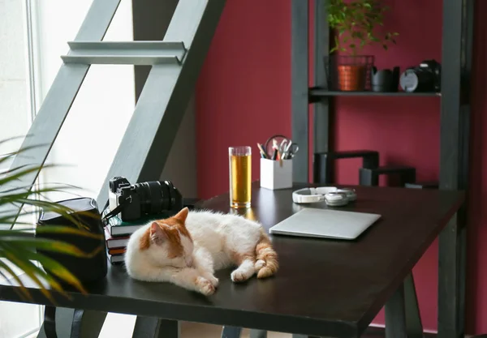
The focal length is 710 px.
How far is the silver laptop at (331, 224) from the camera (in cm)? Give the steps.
Edges: (269, 232), (380, 216)
Real span parallel to the image plane ≈ 30.2 cm
Span in pixels = √((380 - 269)² + (232 - 216)²) = 112 px
Distance from the camera = focal length × real span / span in pixels = 710 × 30.2 / 112 = 191.4 cm
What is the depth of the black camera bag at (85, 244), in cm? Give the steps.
Edges: (82, 197), (82, 283)
Real span parallel to the image plane ≈ 16.5 cm
Span in pixels = 283 - 197 = 86 px
Distance from the camera = focal length × real span / span in pixels = 710 × 16.5 / 86 = 136.2 cm
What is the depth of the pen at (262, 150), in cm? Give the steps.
Edges: (259, 142), (265, 158)
Real span parallel to the image plane ≈ 6.3 cm
Span in pixels = √((265 - 259)² + (158 - 142)²) = 17 px
Distance from the camera = focal length × real span / span in pixels = 710 × 6.3 / 17 = 263.1 cm
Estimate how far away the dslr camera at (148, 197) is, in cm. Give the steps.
Edges: (109, 198), (183, 204)
Real span parallel to the image plane ≈ 17.0 cm
Span in pixels = √((183 - 109)² + (204 - 198)²) = 74 px
Distance from the camera = focal length × real span / span in pixels = 710 × 17.0 / 74 = 163.1 cm
